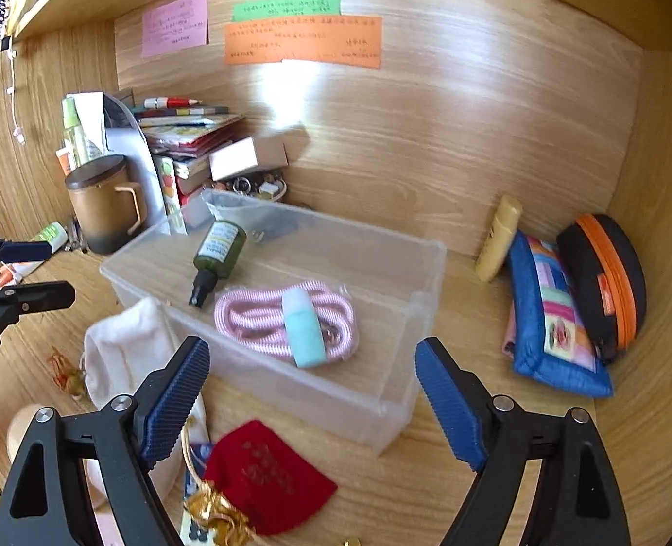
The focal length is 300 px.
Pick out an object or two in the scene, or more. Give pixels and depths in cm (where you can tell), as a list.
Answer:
- coiled pink cord (267, 325)
- dark green spray bottle (218, 257): 27.2 cm
- red velvet pouch (267, 480): 14.6 cm
- mint tube (306, 330): 21.2 cm
- clear plastic bin (379, 407)

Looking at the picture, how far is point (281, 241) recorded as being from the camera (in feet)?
1.022

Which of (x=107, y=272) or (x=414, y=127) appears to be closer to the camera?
(x=107, y=272)

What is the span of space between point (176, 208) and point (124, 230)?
7.9 centimetres

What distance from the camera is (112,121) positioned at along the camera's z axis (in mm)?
266

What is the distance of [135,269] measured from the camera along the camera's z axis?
9.28 inches

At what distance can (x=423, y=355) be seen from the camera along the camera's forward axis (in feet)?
0.348

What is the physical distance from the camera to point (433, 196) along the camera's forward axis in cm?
34.6

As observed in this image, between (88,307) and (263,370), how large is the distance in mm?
249

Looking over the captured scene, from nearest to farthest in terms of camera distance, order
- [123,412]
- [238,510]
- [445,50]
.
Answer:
[123,412] < [238,510] < [445,50]

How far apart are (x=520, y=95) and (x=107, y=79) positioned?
0.631 meters

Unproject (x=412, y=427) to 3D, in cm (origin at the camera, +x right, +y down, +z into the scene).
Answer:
(6.0, 11.6, 20.2)

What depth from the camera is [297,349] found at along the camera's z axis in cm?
20.3

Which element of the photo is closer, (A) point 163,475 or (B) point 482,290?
(A) point 163,475

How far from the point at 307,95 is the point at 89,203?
300mm

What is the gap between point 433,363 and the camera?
9.7 centimetres

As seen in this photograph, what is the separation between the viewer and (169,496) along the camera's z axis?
0.138 m

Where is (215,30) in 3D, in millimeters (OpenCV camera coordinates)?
(-155, -327, 281)
